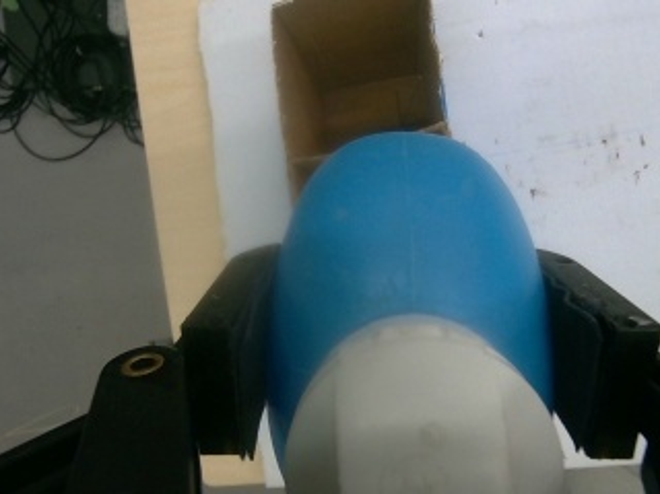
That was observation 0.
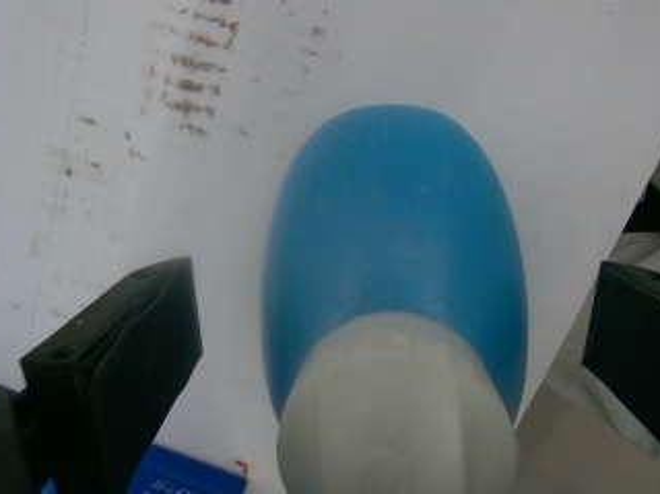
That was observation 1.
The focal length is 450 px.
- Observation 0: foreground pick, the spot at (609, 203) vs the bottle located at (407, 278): bottle located at (407, 278)
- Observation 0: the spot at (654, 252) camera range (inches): 15
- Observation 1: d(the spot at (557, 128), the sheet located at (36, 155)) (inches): 11
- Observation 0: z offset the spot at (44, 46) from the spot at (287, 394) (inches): 46
